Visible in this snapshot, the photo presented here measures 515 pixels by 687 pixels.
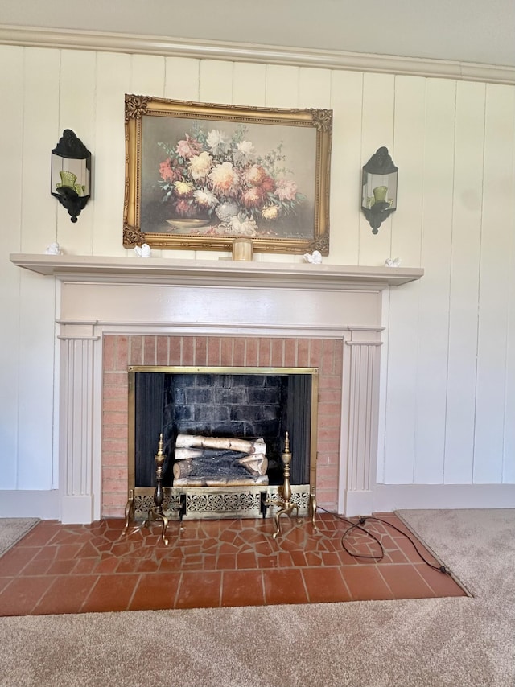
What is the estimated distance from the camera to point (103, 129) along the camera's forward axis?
1.84 meters

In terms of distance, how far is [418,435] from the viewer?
203 cm

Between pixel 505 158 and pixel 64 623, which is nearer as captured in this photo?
pixel 64 623

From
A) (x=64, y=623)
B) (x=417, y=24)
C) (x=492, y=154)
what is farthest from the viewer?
(x=492, y=154)

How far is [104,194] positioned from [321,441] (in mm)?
1882

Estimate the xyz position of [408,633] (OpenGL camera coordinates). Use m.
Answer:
(0.54, -1.05, -1.19)

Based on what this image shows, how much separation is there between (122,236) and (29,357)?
2.85ft

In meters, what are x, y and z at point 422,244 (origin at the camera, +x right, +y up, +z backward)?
(1.01, 0.60, -2.01)

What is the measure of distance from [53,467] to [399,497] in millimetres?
2052

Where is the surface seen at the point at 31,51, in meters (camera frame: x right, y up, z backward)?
(-1.24, 1.60, -1.80)

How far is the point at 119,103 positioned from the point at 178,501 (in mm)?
2252

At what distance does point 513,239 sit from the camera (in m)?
2.06

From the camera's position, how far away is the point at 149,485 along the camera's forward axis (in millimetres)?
1858

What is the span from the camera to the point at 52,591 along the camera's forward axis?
1345 millimetres

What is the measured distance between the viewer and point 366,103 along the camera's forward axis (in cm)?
194

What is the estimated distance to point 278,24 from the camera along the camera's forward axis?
1.72 meters

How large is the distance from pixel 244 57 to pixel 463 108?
53.2 inches

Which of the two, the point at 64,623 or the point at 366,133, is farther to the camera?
the point at 366,133

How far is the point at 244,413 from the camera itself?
2.00 meters

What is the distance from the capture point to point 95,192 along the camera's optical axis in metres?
1.85

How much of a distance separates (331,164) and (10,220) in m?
1.85

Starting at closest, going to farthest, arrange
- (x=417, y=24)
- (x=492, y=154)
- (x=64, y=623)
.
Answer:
1. (x=64, y=623)
2. (x=417, y=24)
3. (x=492, y=154)

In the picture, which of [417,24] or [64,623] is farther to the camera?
[417,24]
